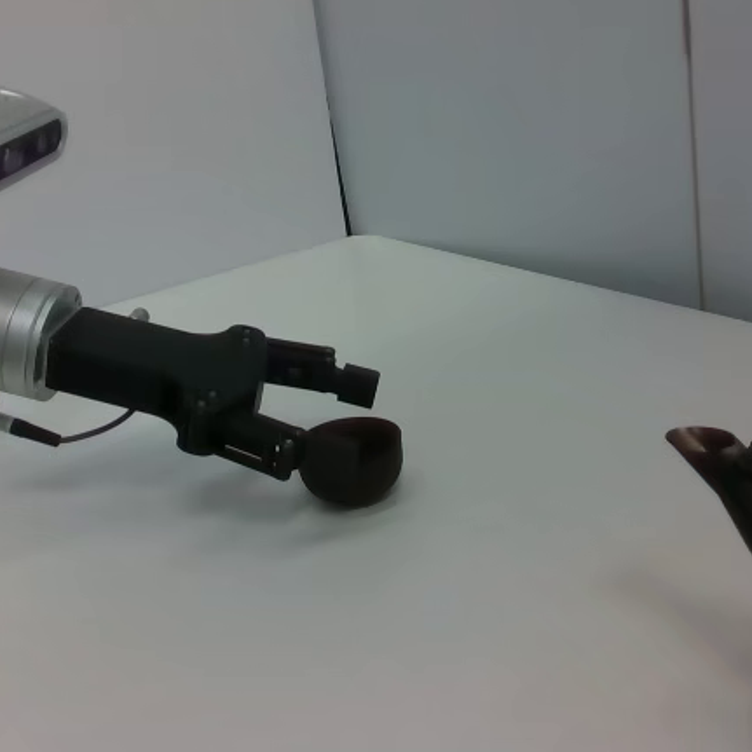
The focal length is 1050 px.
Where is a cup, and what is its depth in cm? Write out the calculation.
Pixel: (351, 461)
Opposite edges: (300, 463), (402, 463)
Size in pixels = 402 - 300 = 102 px
Physical size: about 4.8 cm
Distance = focal length * physical size / size in pixels = 1050 * 4.8 / 102 = 49.4 cm
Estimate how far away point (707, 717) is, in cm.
33.0
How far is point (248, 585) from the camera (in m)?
0.443
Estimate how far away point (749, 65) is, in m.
0.609
